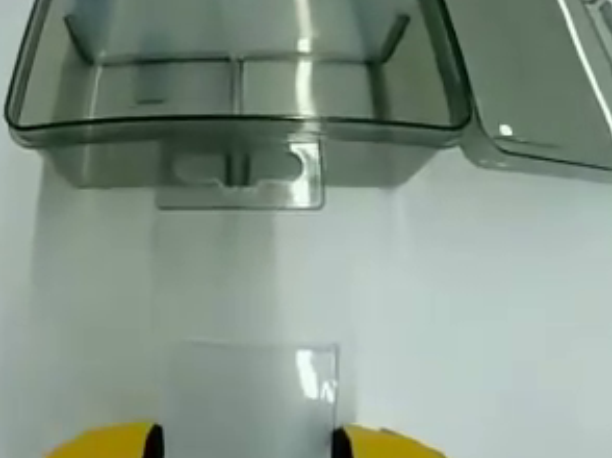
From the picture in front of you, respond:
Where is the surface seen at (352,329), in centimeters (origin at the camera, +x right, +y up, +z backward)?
(1.5, -3.1, -13.3)

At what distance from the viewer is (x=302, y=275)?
0.442ft

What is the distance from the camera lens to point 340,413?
0.413 feet

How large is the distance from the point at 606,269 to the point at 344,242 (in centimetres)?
11.7

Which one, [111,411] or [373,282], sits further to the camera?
[373,282]

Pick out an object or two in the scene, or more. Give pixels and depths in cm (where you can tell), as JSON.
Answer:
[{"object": "box", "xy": [236, 59], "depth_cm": 14.9}, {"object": "short clear divider", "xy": [257, 421]}]

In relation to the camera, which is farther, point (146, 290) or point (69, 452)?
point (146, 290)

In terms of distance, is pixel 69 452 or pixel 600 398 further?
pixel 600 398

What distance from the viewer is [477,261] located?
0.145 meters

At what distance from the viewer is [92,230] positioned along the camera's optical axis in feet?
0.421

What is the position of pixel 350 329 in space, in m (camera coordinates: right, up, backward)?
(0.014, -0.031, -0.133)

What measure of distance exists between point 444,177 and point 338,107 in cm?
4.5

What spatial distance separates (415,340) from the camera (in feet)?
0.442

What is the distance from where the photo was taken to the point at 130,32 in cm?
13.3

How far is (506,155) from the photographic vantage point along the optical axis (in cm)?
11.0

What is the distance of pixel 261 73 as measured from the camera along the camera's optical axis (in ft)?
0.488

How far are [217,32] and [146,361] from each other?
0.112 metres

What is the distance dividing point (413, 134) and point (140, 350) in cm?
9.7
